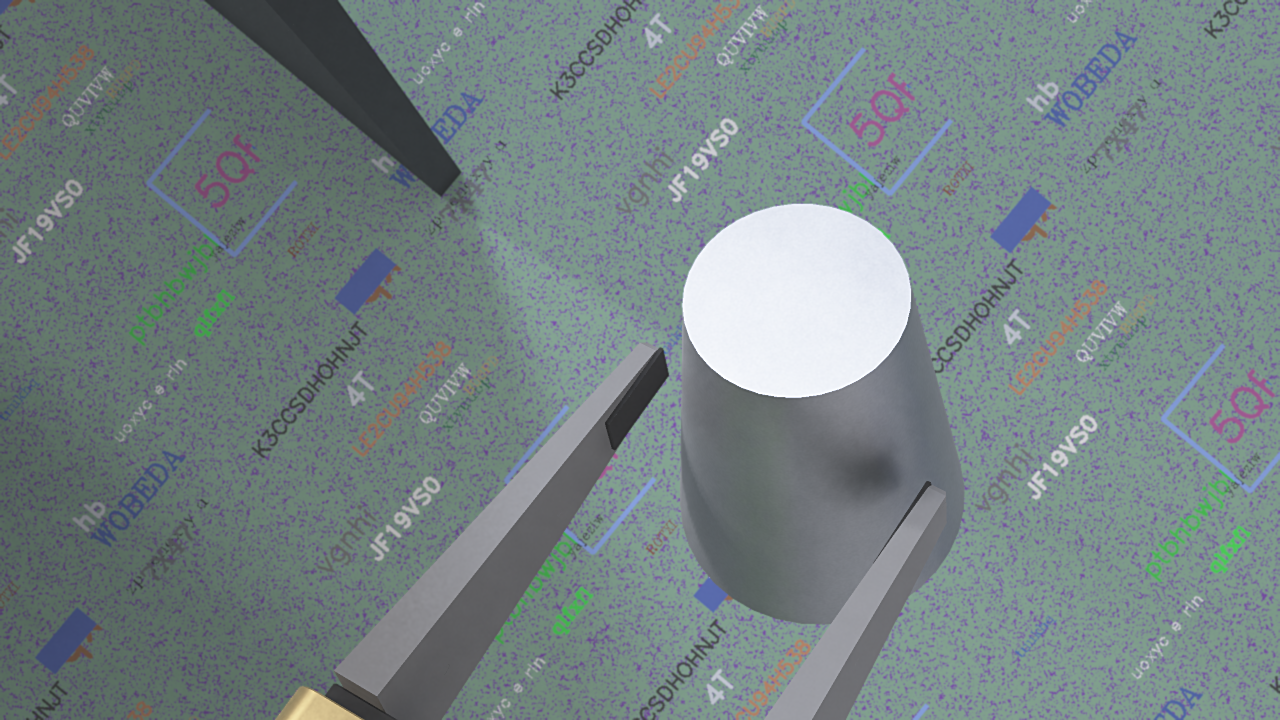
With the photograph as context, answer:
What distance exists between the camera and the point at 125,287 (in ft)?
4.891

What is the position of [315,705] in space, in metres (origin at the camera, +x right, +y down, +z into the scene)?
(-0.073, 0.078, 0.546)

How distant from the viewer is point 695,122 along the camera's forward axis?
4.899 ft

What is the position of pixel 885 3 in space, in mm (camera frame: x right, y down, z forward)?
(151, -220, 1495)

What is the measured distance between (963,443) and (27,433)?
0.574m

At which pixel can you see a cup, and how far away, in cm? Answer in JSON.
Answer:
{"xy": [806, 411], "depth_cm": 54.4}

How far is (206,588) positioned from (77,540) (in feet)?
0.277

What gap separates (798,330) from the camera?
0.549 meters

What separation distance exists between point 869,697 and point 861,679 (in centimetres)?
93.4

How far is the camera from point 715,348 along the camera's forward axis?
1.801 feet

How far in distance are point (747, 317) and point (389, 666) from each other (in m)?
0.113

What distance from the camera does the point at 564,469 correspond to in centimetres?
58.2

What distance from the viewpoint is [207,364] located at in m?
1.490

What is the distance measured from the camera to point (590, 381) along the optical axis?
1489 mm

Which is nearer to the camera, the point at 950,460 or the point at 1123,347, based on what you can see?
the point at 950,460

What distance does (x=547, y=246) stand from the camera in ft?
4.893

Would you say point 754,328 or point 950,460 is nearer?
point 754,328
